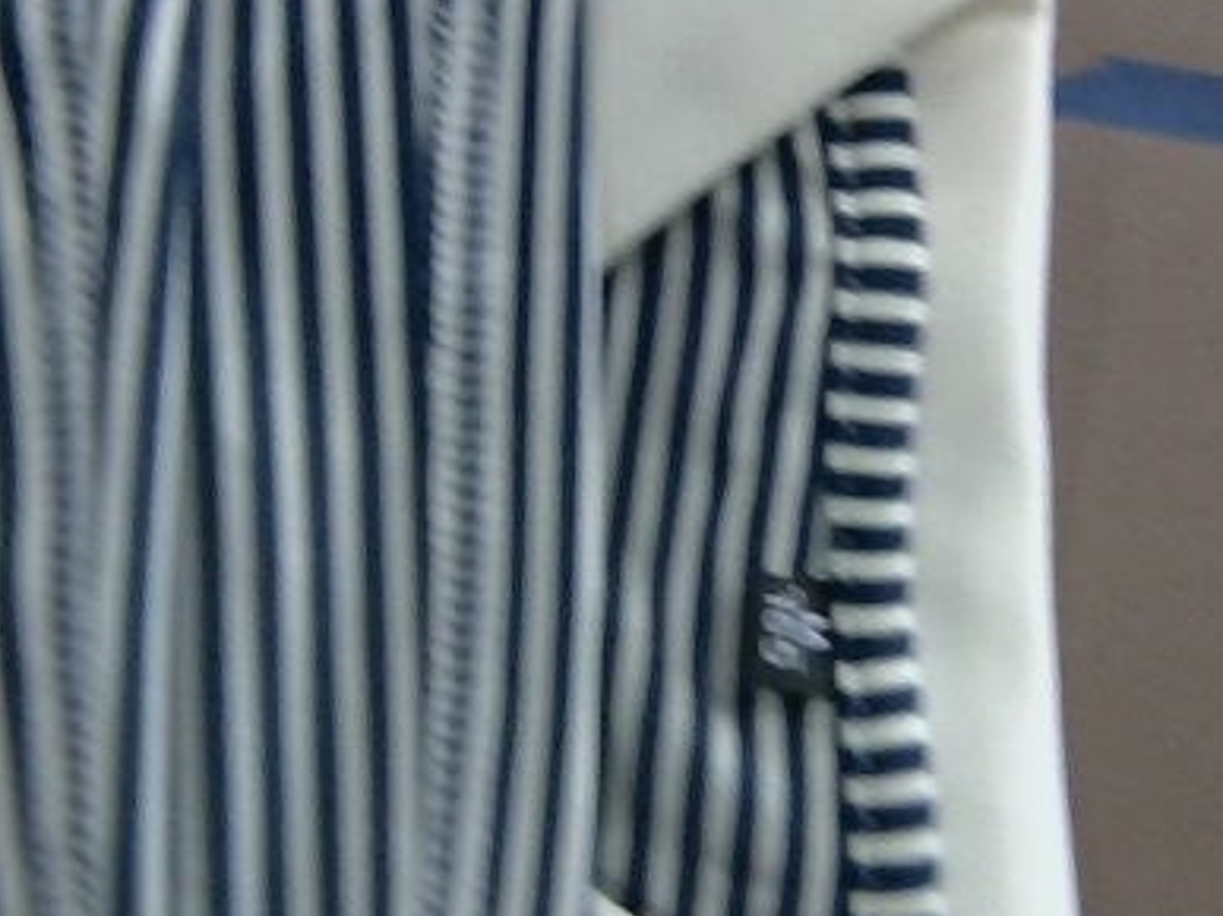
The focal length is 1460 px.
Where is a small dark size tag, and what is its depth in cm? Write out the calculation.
Position in the image: (785, 604)
Edge pixels: (788, 576), (788, 693)
Size in pixels = 693 - 576 = 117 px
Real size ~ 1.4 cm
Depth = focal length * real size / size in pixels = 1460 * 1.4 / 117 = 17.5 cm
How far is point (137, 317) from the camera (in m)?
0.17
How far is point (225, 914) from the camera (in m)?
0.17
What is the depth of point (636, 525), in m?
0.18
